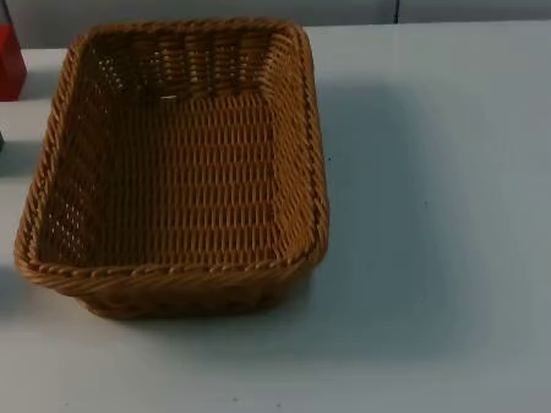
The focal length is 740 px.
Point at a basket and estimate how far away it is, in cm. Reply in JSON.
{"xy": [170, 269], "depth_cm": 45.3}
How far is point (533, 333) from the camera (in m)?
0.487
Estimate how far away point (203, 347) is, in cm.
49.3
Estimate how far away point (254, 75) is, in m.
0.663
